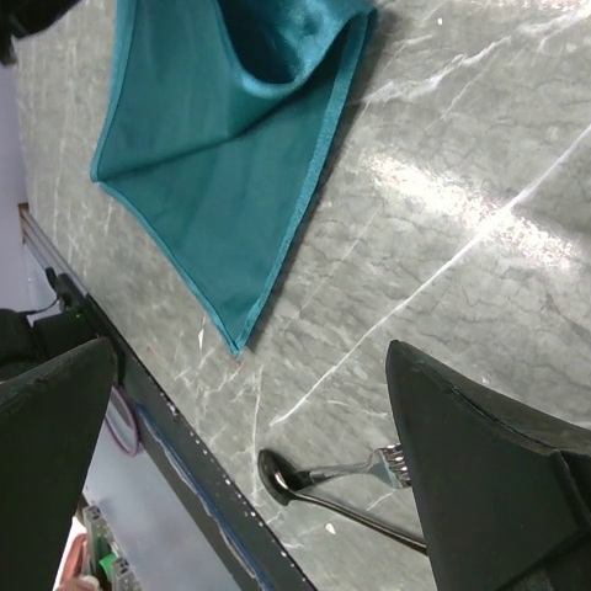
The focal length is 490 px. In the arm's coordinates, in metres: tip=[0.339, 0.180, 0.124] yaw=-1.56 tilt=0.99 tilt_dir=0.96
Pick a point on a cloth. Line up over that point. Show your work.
Cloth: pixel (228, 89)
Where the gripper would land: (450, 278)
Error right in the image ≈ -0.145 m
Error up in the image ≈ 0.082 m
Image right, in the arm's axes = (cos(yaw), sin(yaw)) = (cos(-1.56), sin(-1.56)) = (0.011, -1.000)
Image up, in the arm's axes = (-sin(yaw), cos(yaw)) = (1.000, 0.011)
Move = error right · image right + error up · image up = -0.145 · (0.011, -1.000) + 0.082 · (1.000, 0.011) = (0.080, 0.146) m
New position = tip + move = (0.339, 0.180) + (0.080, 0.146) = (0.419, 0.326) m
Distance to move = √(0.080² + 0.146²) = 0.166 m
Lined up to begin with (within 0.02 m)? 0.166 ≥ 0.02, so no
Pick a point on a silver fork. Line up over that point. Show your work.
Silver fork: pixel (384, 464)
Where the gripper would land: (450, 278)
Error right in the image ≈ -0.021 m
Error up in the image ≈ -0.114 m
Image right, in the arm's axes = (cos(yaw), sin(yaw)) = (cos(-1.56), sin(-1.56)) = (0.011, -1.000)
Image up, in the arm's axes = (-sin(yaw), cos(yaw)) = (1.000, 0.011)
Move = error right · image right + error up · image up = -0.021 · (0.011, -1.000) + (-0.114) · (1.000, 0.011) = (-0.114, 0.020) m
New position = tip + move = (0.339, 0.180) + (-0.114, 0.020) = (0.225, 0.200) m
Distance to move = √((-0.114)² + 0.020²) = 0.116 m
Lined up to begin with (within 0.02 m)? 0.116 ≥ 0.02, so no
